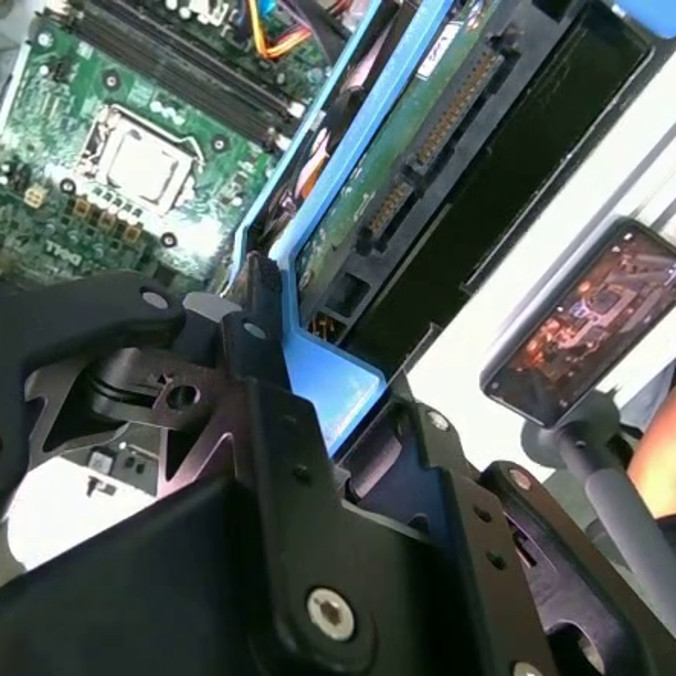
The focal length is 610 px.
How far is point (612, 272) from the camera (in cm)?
43.2
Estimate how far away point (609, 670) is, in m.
0.089
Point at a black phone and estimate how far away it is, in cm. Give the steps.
Position in the image: (635, 275)
Endpoints: (517, 412), (665, 241)
Size in the image = √((665 - 517)² + (412 - 241)²) = 226 px
Actual size ≈ 16.3 cm
Distance = focal length · actual size / size in the image = 610 · 16.3 / 226 = 44.0 cm
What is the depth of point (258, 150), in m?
0.386
